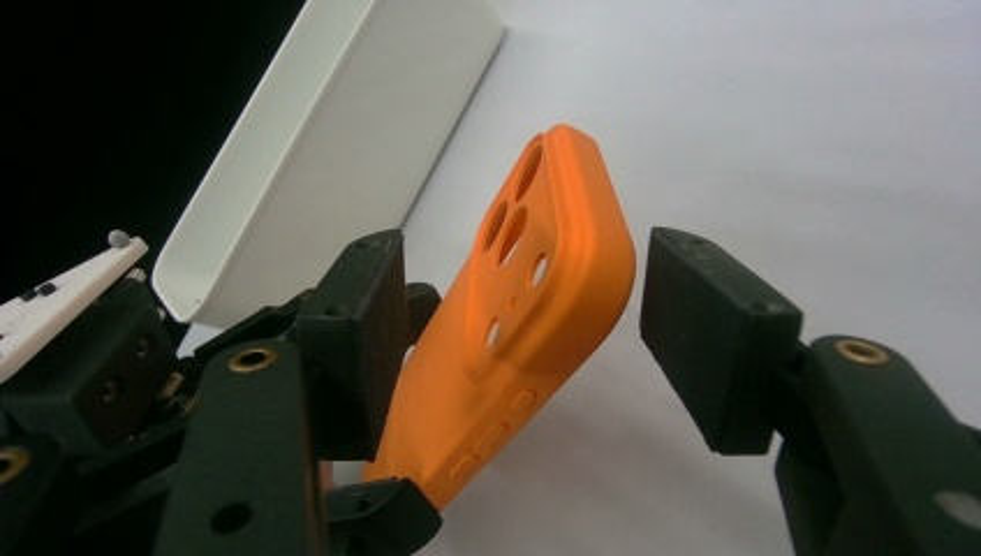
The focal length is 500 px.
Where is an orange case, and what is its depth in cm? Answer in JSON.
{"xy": [528, 311], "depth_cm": 9.7}
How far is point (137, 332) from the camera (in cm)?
16.3
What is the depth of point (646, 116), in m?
0.257
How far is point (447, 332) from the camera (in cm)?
15.9
